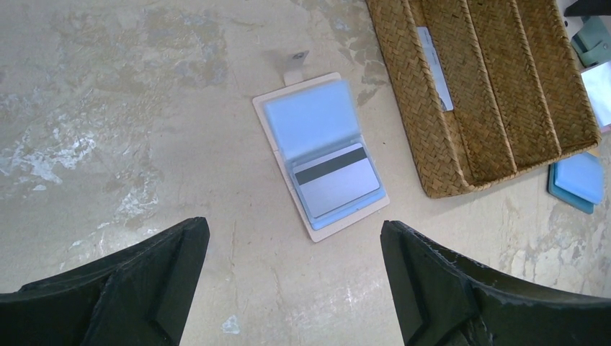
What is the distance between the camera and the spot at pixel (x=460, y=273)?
82mm
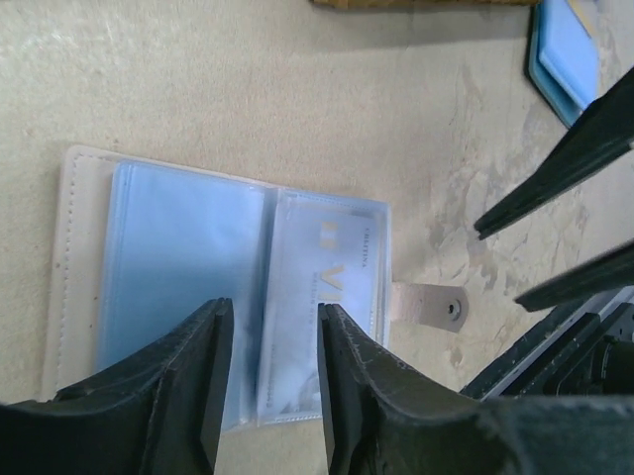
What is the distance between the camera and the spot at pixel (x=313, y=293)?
185mm
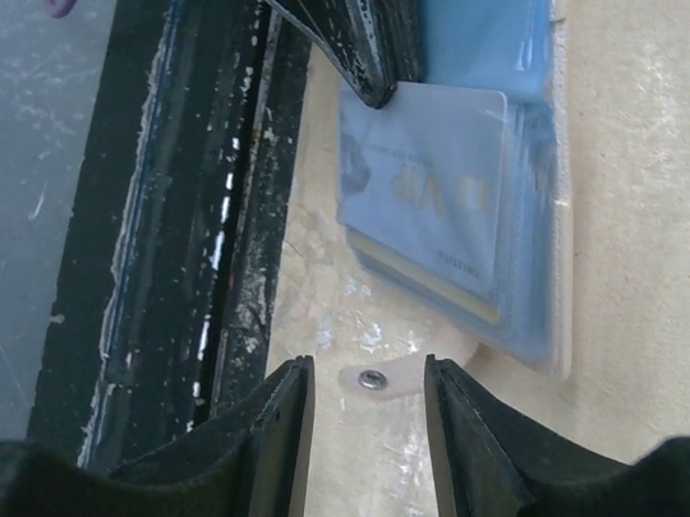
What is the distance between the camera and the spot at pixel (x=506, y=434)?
88mm
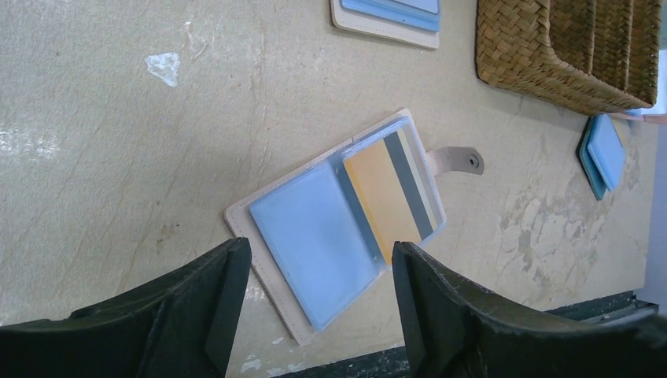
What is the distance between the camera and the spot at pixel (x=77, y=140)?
158mm
